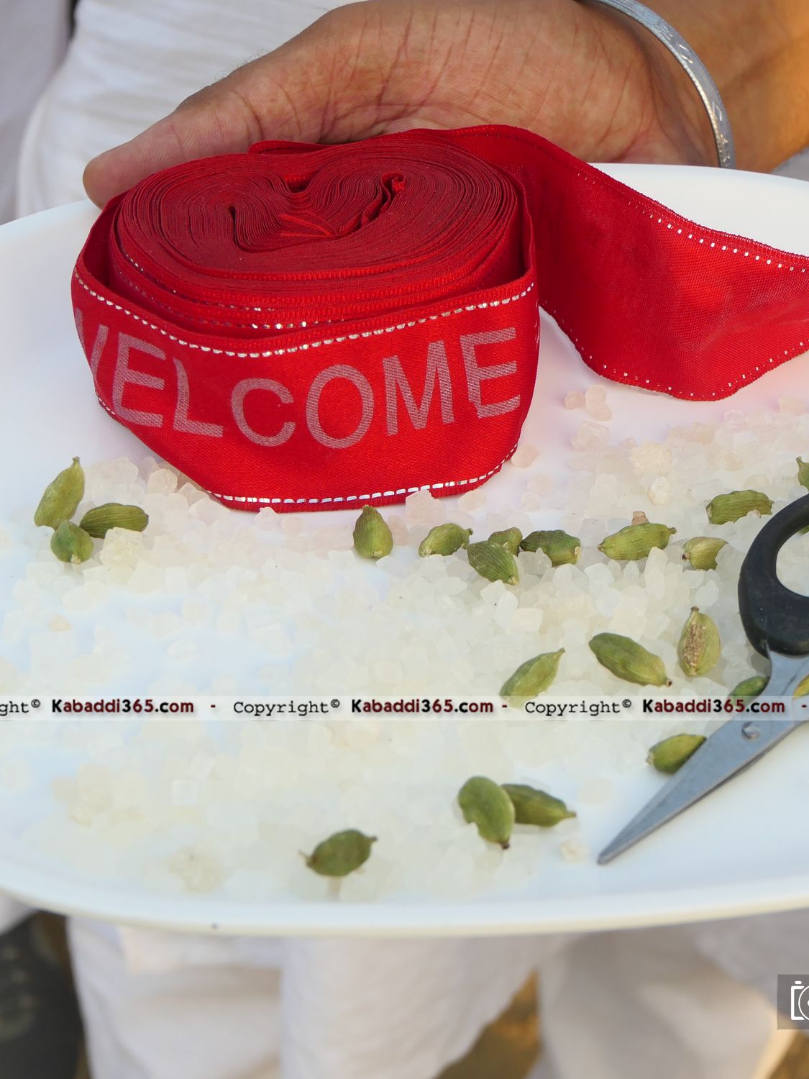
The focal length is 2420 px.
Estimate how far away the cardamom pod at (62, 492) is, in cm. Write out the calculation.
Edges: (77, 457), (41, 526)
Physical size ~ 1.7 cm
Size in pixels = sqrt((77 - 41)**2 + (526 - 457)**2) = 78 px
Distance = focal length * physical size / size in pixels = 2420 * 1.7 / 78 = 52.7 cm
